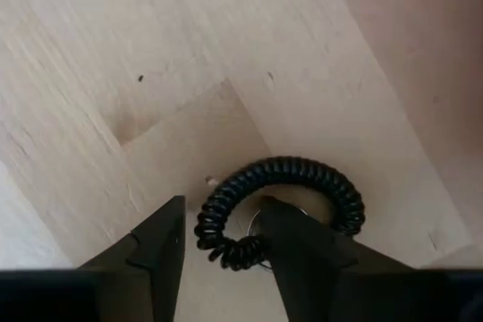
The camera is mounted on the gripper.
Give the depth of the coil at x=219, y=234 relative to the camera. A rough figure will do.
Around 4 in.

